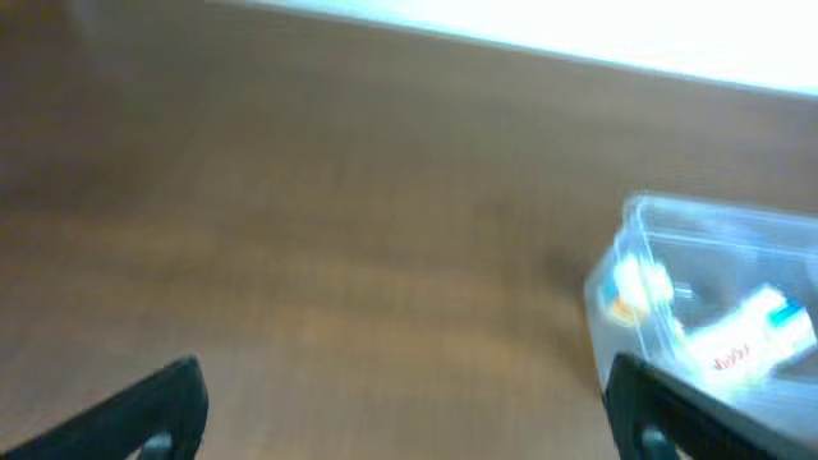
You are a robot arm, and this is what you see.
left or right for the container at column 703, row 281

Right.

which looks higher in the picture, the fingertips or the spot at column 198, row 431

The fingertips.

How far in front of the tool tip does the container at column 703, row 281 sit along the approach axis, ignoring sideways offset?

0.230 meters.

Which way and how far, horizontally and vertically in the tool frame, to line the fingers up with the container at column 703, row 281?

0.253 meters right, then 0.123 meters down.

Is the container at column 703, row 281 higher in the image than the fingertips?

Yes.

